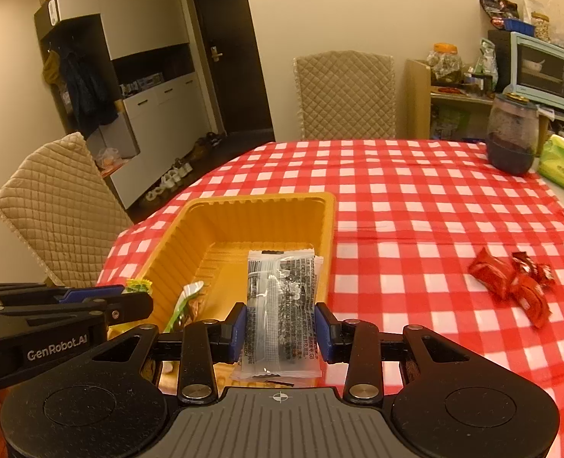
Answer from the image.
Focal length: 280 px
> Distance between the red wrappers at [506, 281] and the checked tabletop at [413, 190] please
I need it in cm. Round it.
It's about 25 centimeters.
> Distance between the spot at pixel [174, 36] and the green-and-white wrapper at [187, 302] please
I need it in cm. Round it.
It's about 306 centimeters.
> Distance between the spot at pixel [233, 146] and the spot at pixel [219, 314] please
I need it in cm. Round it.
It's about 292 centimeters.
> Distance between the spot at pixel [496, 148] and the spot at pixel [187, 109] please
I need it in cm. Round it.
It's about 290 centimeters.
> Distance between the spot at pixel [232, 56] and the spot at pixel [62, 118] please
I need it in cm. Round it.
It's about 194 centimeters.
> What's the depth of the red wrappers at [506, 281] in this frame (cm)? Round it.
The depth is 25 centimeters.
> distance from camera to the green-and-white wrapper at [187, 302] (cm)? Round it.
Maybe 31 centimeters.
